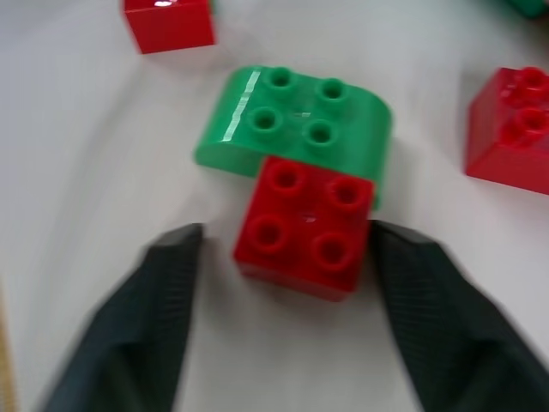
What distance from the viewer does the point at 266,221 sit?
0.283 feet

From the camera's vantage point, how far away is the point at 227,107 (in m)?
0.108

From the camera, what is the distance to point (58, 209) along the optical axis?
11.3cm

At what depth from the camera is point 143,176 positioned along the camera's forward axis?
119 mm

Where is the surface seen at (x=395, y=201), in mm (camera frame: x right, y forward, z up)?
(41, 111, 1)

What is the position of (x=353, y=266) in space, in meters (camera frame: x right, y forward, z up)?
(0.021, 0.084, -0.015)

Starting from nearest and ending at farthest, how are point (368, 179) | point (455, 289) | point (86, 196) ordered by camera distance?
1. point (455, 289)
2. point (368, 179)
3. point (86, 196)

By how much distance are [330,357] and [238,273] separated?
0.117ft

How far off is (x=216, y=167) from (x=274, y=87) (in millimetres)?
33

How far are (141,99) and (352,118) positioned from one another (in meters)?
0.083

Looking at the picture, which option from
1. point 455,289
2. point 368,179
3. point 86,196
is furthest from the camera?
point 86,196

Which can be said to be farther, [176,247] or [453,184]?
[453,184]

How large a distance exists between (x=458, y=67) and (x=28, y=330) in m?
0.174

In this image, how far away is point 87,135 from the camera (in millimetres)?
128

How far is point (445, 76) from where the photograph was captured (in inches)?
5.17

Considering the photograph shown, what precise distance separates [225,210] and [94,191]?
0.047 metres

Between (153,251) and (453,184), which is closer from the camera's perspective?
(153,251)

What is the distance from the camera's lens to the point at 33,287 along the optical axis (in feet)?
0.333

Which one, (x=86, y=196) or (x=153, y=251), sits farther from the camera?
(x=86, y=196)

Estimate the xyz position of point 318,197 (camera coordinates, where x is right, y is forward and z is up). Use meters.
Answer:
(0.013, 0.091, 0.002)

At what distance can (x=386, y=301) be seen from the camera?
93 millimetres

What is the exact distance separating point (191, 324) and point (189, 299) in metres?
0.011

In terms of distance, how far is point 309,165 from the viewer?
0.093m
